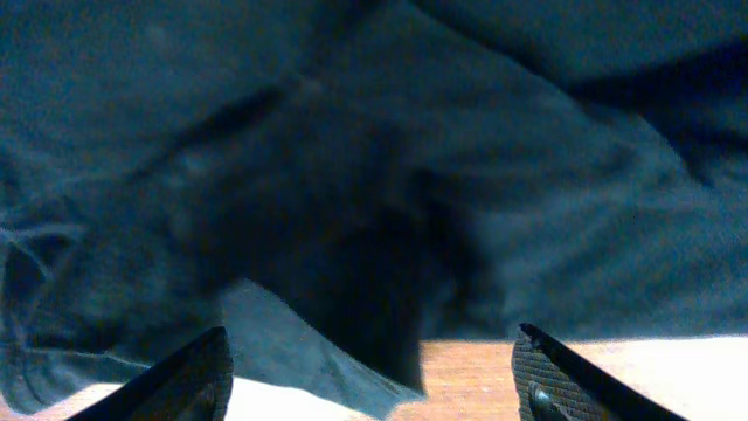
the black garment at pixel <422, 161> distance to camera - 9.4 cm.
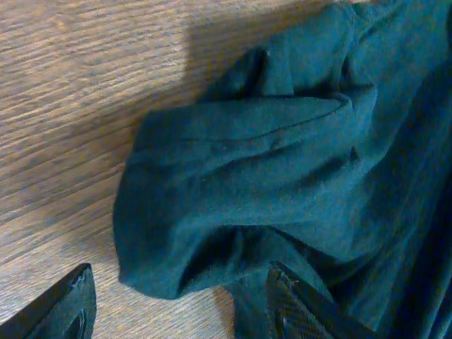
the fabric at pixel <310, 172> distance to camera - 13.9 cm.
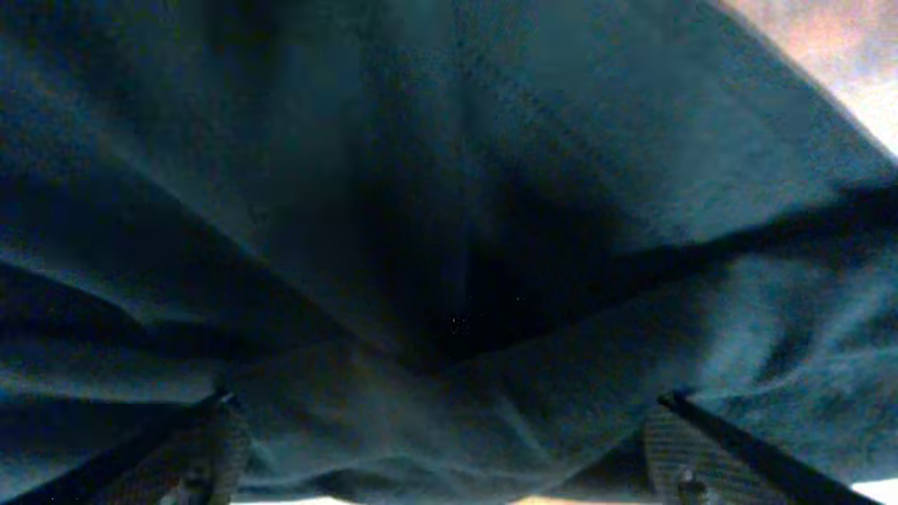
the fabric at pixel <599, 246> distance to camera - 9.0 cm.
